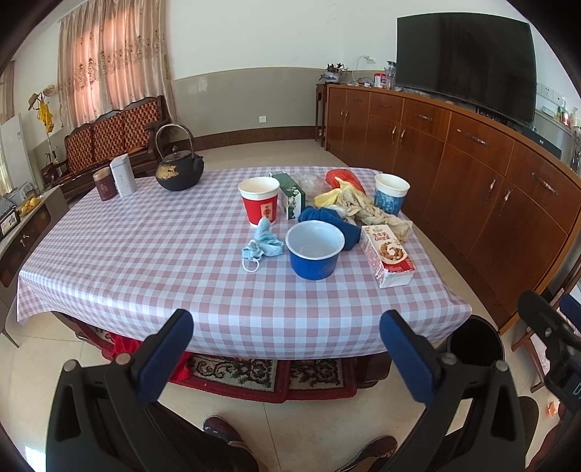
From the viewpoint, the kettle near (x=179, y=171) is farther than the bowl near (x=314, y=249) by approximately 17.0cm.
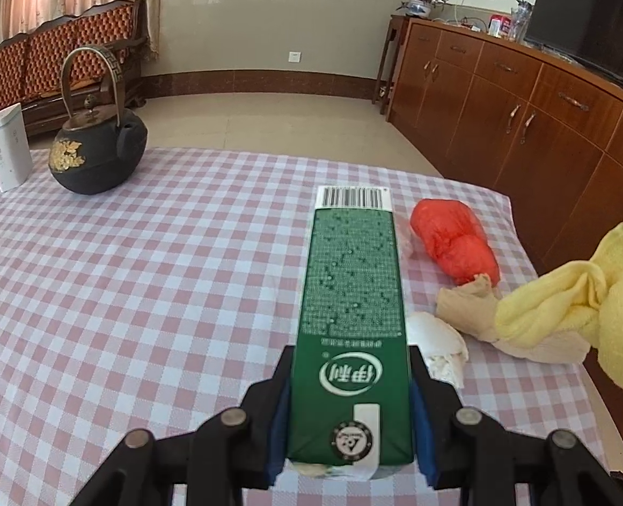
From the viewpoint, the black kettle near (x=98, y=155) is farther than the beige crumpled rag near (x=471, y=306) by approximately 8.4cm.
